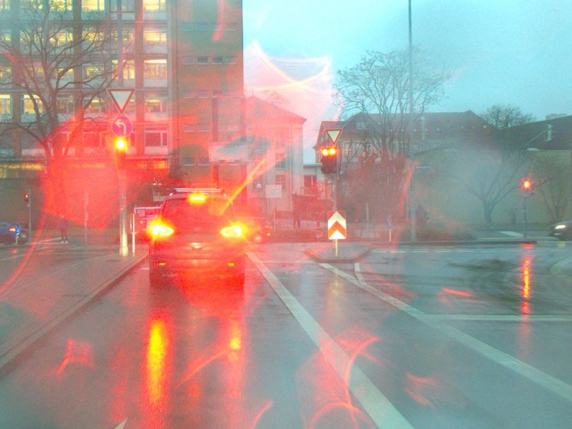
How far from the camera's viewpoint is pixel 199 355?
1432 cm

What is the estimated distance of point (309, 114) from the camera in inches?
876

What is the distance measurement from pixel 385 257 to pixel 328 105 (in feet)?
18.5

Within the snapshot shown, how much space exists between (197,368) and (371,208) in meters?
9.57

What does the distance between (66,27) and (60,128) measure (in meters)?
2.67

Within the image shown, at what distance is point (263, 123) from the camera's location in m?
22.3

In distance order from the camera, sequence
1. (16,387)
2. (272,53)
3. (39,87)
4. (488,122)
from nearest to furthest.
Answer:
1. (16,387)
2. (39,87)
3. (272,53)
4. (488,122)

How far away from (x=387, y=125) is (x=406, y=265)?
377 centimetres

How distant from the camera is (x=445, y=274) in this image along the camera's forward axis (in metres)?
22.1

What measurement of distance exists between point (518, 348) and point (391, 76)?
46.3 ft

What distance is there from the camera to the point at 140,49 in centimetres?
2186

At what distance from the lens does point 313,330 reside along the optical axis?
72.7ft

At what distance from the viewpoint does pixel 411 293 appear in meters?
22.0

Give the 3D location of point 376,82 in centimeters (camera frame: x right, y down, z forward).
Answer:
(252, -351, 2202)

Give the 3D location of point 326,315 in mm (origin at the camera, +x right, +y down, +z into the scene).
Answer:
(1135, 2695, 22271)

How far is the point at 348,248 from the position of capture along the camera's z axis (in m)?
22.3

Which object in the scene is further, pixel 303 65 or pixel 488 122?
pixel 488 122

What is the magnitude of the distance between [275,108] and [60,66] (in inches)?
279

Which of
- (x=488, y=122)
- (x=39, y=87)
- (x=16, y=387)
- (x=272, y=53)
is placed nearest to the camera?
(x=16, y=387)

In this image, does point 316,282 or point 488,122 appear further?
point 488,122

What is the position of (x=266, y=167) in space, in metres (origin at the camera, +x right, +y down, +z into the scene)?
(-0.57, -1.28, 22.42)

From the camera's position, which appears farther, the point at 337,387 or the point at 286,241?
the point at 337,387

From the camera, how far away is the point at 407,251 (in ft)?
73.0
